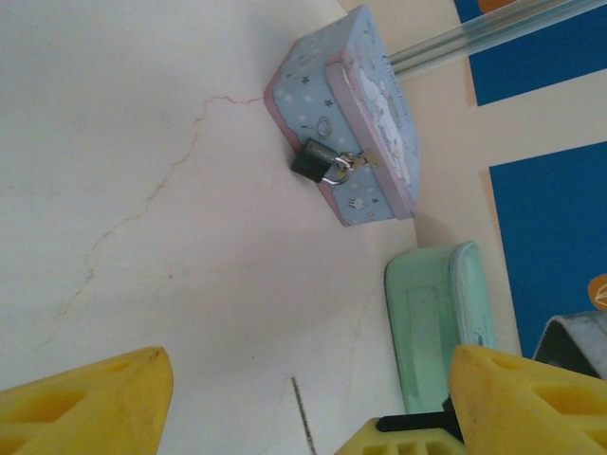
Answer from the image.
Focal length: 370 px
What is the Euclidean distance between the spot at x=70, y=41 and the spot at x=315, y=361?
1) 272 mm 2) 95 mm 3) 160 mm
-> 1) 272 mm
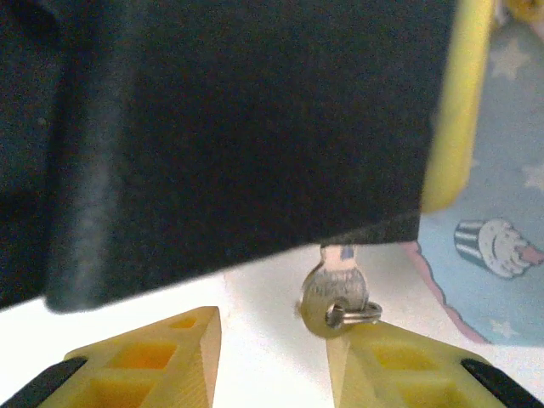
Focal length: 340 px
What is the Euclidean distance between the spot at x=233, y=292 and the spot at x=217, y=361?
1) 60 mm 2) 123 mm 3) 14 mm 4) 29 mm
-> 1) 60 mm
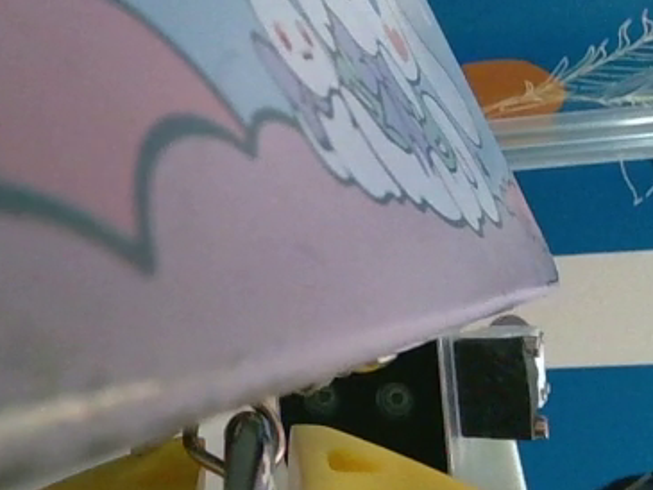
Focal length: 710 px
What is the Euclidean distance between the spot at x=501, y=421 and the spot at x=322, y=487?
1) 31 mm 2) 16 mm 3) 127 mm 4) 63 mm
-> 3) 127 mm
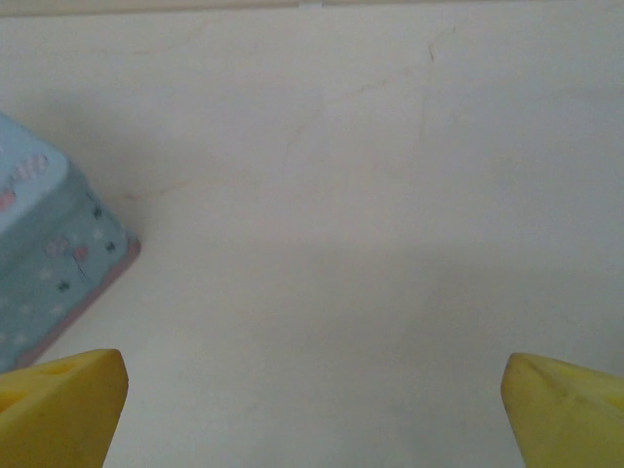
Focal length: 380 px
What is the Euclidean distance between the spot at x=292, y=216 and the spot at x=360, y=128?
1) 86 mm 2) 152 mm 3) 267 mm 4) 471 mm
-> 1) 86 mm
